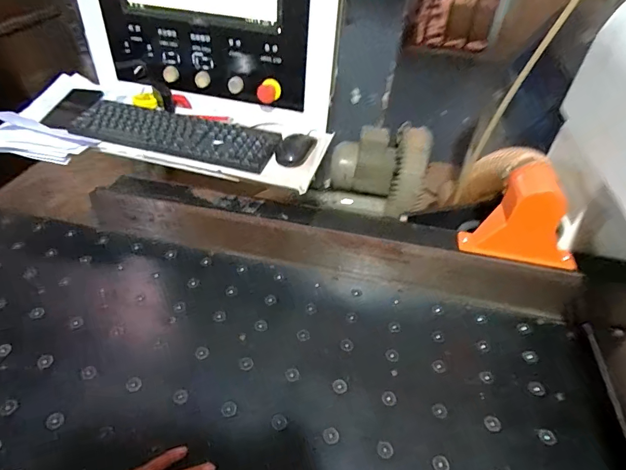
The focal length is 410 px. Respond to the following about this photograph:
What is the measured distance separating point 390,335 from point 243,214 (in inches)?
13.29

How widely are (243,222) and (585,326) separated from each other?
2.082 ft

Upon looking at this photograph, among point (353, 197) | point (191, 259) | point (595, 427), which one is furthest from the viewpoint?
point (353, 197)

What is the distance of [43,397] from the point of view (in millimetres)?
572

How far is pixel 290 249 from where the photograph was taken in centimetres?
77.8

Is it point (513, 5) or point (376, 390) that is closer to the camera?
point (376, 390)

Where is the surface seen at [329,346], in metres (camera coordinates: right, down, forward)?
(0.026, 0.182, 0.671)

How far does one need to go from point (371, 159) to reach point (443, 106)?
1390 millimetres

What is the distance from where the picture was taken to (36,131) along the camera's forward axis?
0.782 m

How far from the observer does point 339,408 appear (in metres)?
0.589

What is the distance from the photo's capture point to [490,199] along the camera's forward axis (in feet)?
2.905

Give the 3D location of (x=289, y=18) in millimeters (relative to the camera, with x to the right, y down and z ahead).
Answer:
(-49, -436, 827)

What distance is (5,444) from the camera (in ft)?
1.717

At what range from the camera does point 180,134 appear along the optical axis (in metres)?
0.791

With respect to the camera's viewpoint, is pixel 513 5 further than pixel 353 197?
Yes

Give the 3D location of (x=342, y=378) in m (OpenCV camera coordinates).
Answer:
(0.044, 0.218, 0.627)

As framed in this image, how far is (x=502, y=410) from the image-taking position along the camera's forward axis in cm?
60.7

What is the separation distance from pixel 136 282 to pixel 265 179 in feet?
0.973

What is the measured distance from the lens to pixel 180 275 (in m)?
0.748

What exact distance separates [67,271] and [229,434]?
42.9cm

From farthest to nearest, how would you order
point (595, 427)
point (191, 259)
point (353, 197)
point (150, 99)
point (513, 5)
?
point (513, 5)
point (353, 197)
point (150, 99)
point (191, 259)
point (595, 427)

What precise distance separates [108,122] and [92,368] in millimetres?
476

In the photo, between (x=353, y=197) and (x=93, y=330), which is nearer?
(x=93, y=330)
